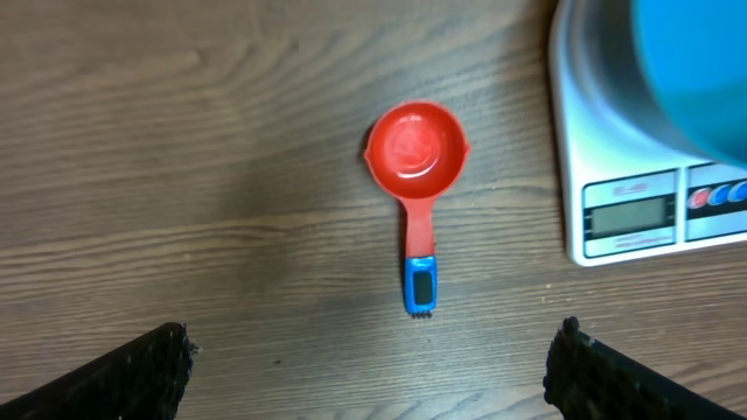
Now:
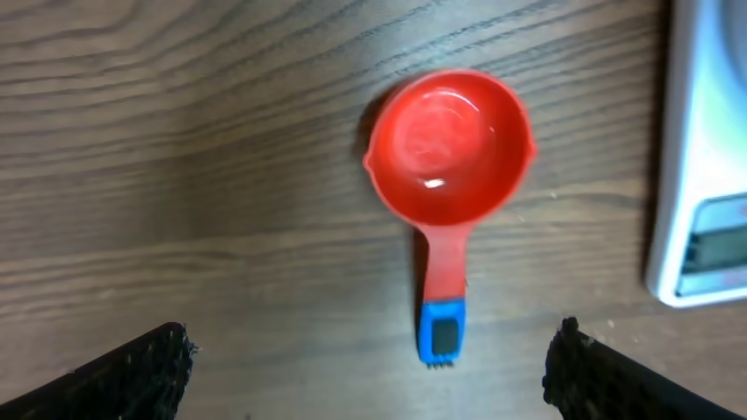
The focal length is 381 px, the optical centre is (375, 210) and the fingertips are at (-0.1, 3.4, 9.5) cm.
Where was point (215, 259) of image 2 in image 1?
[263, 232]
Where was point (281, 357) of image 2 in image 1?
[305, 311]
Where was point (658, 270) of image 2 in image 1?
[571, 239]
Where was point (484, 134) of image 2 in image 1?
[439, 140]
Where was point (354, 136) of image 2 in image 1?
[358, 148]
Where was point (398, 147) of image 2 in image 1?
[386, 150]
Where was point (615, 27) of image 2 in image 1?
[519, 80]
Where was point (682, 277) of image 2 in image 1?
[586, 242]
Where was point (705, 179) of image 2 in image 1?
[586, 168]
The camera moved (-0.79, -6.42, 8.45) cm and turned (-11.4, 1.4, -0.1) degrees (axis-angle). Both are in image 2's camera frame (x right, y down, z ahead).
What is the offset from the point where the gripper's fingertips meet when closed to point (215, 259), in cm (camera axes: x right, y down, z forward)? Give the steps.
Match in image 1: (263, 232)
Lens distortion: small
Corrected for the turn = (263, 232) rotated by (11.4, -1.4, 0.1) degrees = (252, 155)
Shift in y = 155 − 259 = -104 px
Pixels from centre = 155 − 210 = -55 px
Depth = (focal length × move down − pixels from centre × move ahead) / shift = (381 × (-6.42) − (-55) × 8.45) / (-104) = (-2446.02 − (-464.75)) / (-104) = -1981.27 / (-104) = 19.1 cm
Right of the camera = (x − centre x) × depth / focal length = (215 − 375) × 19.1 / 381 = -8.0 cm
Down from the camera = (y − centre y) × depth / focal length = (259 − 210) × 19.1 / 381 = 2.5 cm
Offset = (right, down, depth) − fingertips = (-8.0, 2.5, 19.1) − (-0.1, 3.4, 9.5) = (-7.9, -0.9, 9.6) cm
Between the fingers? no
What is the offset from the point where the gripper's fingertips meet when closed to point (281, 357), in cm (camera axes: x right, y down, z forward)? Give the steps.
Match in image 1: (305, 311)
Lens distortion: small
Corrected for the turn = (305, 311) rotated by (11.4, -1.4, 0.1) degrees = (298, 233)
Shift in y = 233 − 357 = -124 px
Pixels from centre = 233 − 210 = 23 px
Depth = (focal length × move down − pixels from centre × move ahead) / shift = (381 × (-6.42) − 23 × 8.45) / (-124) = (-2446.02 − 194.35) / (-124) = -2640.37 / (-124) = 21.3 cm
Right of the camera = (x − centre x) × depth / focal length = (281 − 375) × 21.3 / 381 = -5.3 cm
Down from the camera = (y − centre y) × depth / focal length = (357 − 210) × 21.3 / 381 = 8.2 cm
Offset = (right, down, depth) − fingertips = (-5.3, 8.2, 21.3) − (-0.1, 3.4, 9.5) = (-5.2, 4.8, 11.8) cm
Between the fingers? no
